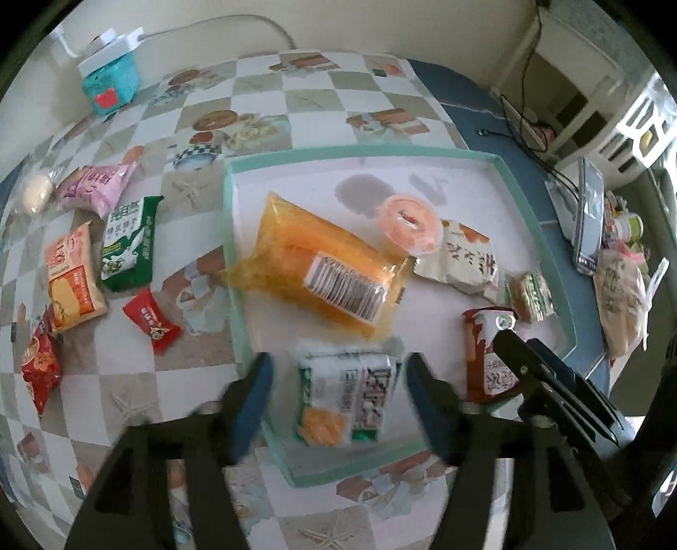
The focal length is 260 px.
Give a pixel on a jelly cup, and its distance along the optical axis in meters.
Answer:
(408, 224), 0.168 meters

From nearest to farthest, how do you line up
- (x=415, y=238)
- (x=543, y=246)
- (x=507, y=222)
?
(x=415, y=238) < (x=543, y=246) < (x=507, y=222)

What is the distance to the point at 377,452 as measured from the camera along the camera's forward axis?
0.522 ft

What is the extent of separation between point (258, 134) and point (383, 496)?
1.128 ft

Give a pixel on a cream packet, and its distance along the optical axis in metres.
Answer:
[461, 258], 0.190 metres

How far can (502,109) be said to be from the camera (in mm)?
343

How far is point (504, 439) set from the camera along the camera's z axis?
6.0 centimetres

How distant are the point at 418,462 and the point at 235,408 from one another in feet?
0.514

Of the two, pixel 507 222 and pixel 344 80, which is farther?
pixel 344 80

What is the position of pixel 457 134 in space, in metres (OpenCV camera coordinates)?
(0.159, -0.207, 0.272)

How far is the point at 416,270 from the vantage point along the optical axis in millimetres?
187

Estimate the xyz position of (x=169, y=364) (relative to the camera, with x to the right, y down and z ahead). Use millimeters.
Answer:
(-123, 53, 156)

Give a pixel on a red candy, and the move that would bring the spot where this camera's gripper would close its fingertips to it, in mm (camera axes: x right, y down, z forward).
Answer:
[152,322], offset (-128, -13, 17)

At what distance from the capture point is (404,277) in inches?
7.16

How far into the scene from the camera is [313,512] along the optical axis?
0.138 m

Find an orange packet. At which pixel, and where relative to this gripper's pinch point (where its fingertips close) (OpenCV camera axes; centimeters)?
(322, 262), offset (-0.8, -5.0, 0.9)

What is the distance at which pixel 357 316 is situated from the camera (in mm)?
145

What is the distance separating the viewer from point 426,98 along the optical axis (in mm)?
290

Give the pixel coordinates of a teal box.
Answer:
[112,81]

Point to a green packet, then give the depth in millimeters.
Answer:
[129,246], 147 millimeters

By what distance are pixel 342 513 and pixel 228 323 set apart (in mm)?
166

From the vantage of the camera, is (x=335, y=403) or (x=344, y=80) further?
(x=344, y=80)

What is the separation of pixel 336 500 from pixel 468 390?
13.3 centimetres
